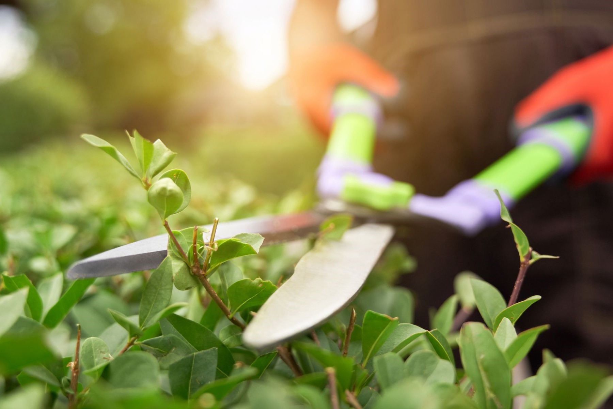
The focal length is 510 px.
Prompt: Depth-wise, which is further back, the orange glove located at (331,73) or the hedge shears? Reply in plain English.
Response: It would be the orange glove.

Prompt: What's the camera's distance to the point at (560,96)? Roughly is fine. Reply in plain English.
Response: The depth is 516 millimetres.

Prompt: Please estimate how far the hedge shears located at (368,209) lies from the point at (603,220). Roughly is fine. Reply in plain English.
Response: Just about 338 millimetres.

Prompt: How far does the point at (390,12) lie from the point of view of this shot? Roughly is fine. Reply in plain English.
Response: It's 687 millimetres away.

Prompt: Tell me the distance between the orange glove located at (331,73) and the point at (527,12). Roughly is fine. Reply in plain English.
Response: approx 241 millimetres

